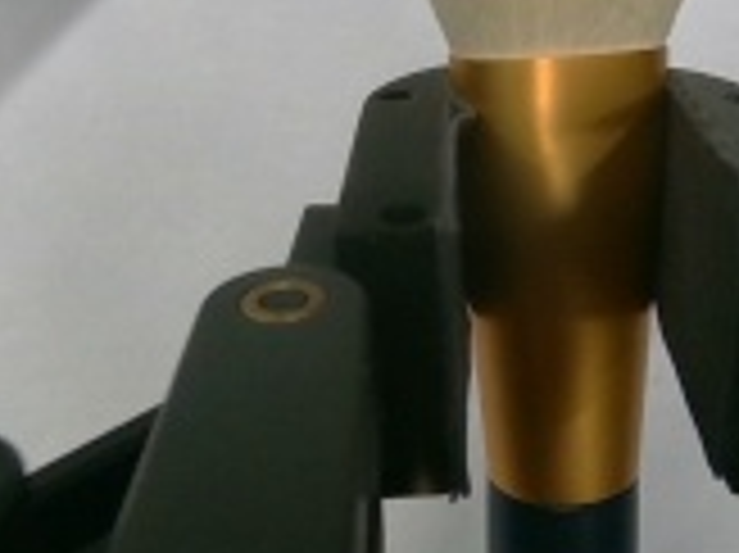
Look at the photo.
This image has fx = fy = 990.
Tell me the distance between the camera and the point at 695,265. Roughly is fine. 9 centimetres
What is the true 3D distance from the point at 514,328 to the point at 482,496? Roughly is fine. 8 centimetres
Which sits further from the lens, the point at 401,242 or the point at 636,310? the point at 636,310
Quick one: how much further out is the point at 482,496 than the point at 392,156? Roughly is fine. 8 centimetres
Distance between the point at 392,156 and the point at 695,265 please
Roughly is fine. 3 centimetres
What's the range from the camera to the point at 605,61? Roughly is fine. 10 centimetres
Checking: how far is the point at 514,328 from my camera right now? Roughly is fine. 10 centimetres
